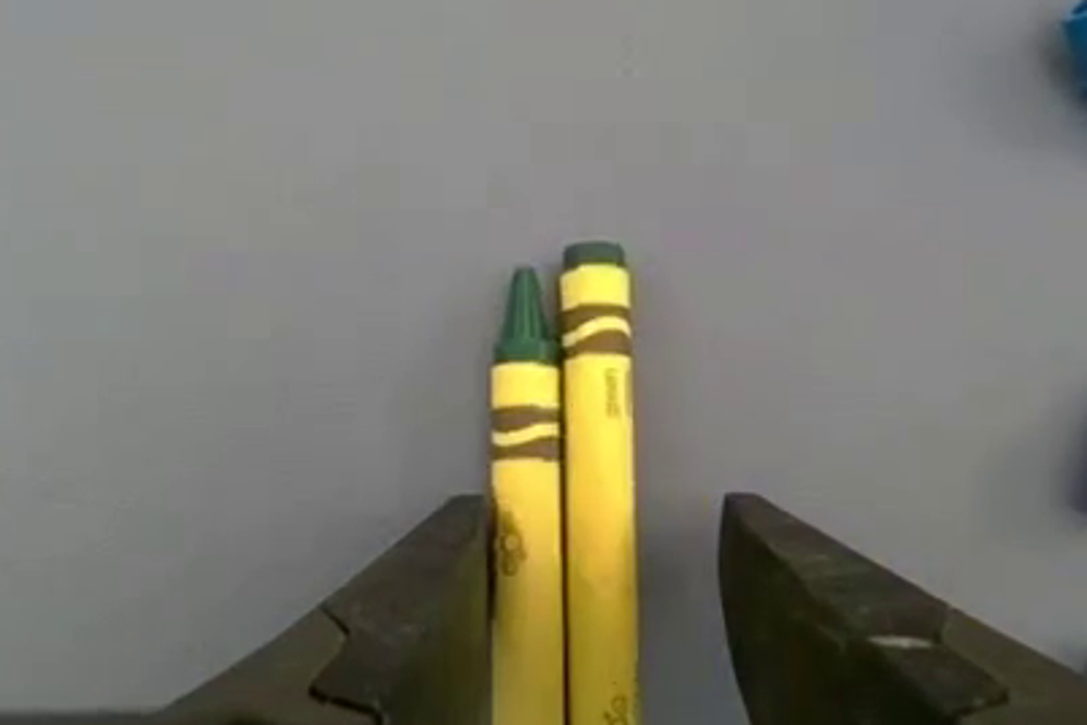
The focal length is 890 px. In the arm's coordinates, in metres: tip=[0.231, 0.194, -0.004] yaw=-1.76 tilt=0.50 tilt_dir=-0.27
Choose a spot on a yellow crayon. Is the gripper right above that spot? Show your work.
Yellow crayon: at (593, 282)
Going straight down, the gripper lands at: (612, 536)
Error right in the picture: about -0.002 m
Error up in the picture: about 0.031 m
Picture right, in the arm's axes = (cos(yaw), sin(yaw)) = (cos(-1.76), sin(-1.76)) = (-0.188, -0.982)
Picture up, in the arm's axes = (-sin(yaw), cos(yaw)) = (0.982, -0.188)
Move = error right * picture right + error up * picture up = -0.002 * (-0.188, -0.982) + 0.031 * (0.982, -0.188) = (0.031, -0.004) m
Goal = tip + move = (0.231, 0.194) + (0.031, -0.004) = (0.262, 0.190) m
Distance to move = sqrt(0.031^2 + (-0.004)^2) = 0.031 m
Lined up (within 0.02 m)? 0.031 >= 0.02, so no
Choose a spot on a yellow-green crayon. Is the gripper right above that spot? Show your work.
Yellow-green crayon: at (525, 353)
Going straight down, the gripper lands at: (612, 536)
Error right in the picture: about -0.010 m
Error up in the picture: about 0.022 m
Picture right, in the arm's axes = (cos(yaw), sin(yaw)) = (cos(-1.76), sin(-1.76)) = (-0.188, -0.982)
Picture up, in the arm's axes = (-sin(yaw), cos(yaw)) = (0.982, -0.188)
Move = error right * picture right + error up * picture up = -0.010 * (-0.188, -0.982) + 0.022 * (0.982, -0.188) = (0.023, 0.006) m
Goal = tip + move = (0.231, 0.194) + (0.023, 0.006) = (0.254, 0.200) m
Distance to move = sqrt(0.023^2 + 0.006^2) = 0.024 m
Lined up (within 0.02 m)? 0.024 >= 0.02, so no
